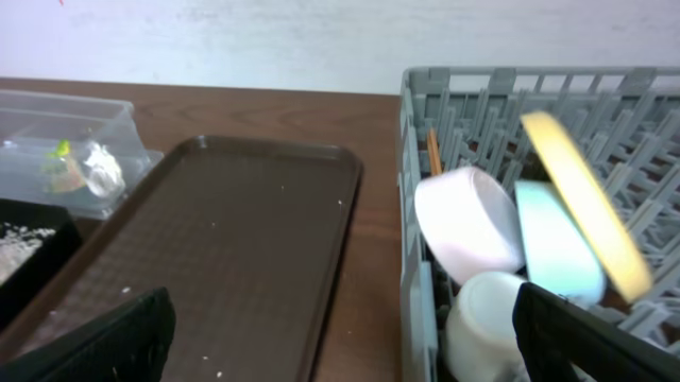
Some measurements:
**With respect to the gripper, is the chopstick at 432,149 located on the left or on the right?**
Right, as far as I can tell.

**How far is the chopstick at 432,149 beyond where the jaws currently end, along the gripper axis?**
Estimated 40.5 cm.

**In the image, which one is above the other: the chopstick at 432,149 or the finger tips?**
The chopstick at 432,149 appears above the finger tips in the image.

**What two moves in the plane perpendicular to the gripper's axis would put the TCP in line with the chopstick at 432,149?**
You'd move 13.5 cm right and 8.2 cm down.

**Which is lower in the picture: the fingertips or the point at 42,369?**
The point at 42,369 is lower in the picture.

